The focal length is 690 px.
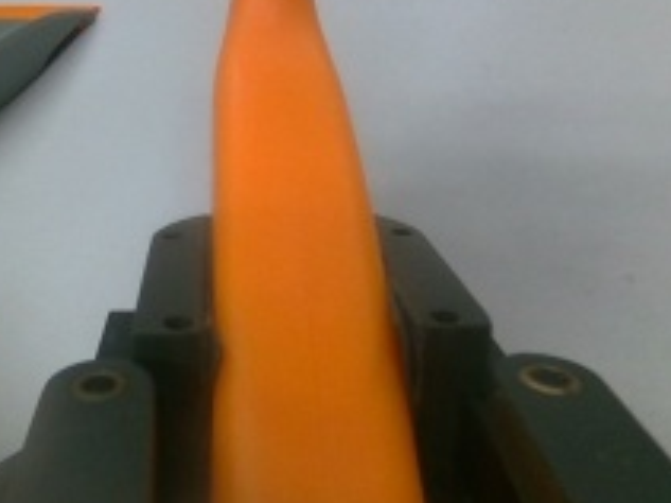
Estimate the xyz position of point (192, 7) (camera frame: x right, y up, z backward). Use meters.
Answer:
(-0.055, 0.093, -0.256)

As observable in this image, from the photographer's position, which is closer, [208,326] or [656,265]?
[208,326]

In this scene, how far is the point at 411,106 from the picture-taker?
0.643 feet

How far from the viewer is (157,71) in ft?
0.775

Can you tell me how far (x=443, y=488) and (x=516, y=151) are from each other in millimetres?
113

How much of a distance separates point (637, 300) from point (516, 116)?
0.059 meters

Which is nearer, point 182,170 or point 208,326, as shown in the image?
point 208,326

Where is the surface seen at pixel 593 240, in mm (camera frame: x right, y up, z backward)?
(54, 3, -158)

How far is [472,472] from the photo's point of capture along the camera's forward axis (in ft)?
0.254

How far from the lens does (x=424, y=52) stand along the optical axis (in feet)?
0.684

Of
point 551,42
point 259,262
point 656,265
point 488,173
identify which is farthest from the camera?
point 551,42

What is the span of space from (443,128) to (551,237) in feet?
0.143

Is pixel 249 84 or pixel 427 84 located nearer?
pixel 249 84

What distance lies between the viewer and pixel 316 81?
0.096m

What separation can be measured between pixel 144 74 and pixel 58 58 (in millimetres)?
48

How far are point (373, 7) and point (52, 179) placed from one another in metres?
0.119

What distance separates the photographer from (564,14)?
0.673 ft

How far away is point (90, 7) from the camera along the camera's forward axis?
270mm

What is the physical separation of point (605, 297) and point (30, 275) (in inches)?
5.76

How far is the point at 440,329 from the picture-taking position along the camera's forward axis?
77mm

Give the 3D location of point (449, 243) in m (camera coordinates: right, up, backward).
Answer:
(0.025, 0.002, -0.166)

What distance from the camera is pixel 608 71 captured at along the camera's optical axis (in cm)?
18.8

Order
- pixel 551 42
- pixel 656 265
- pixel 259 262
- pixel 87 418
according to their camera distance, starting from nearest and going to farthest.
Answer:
pixel 87 418
pixel 259 262
pixel 656 265
pixel 551 42
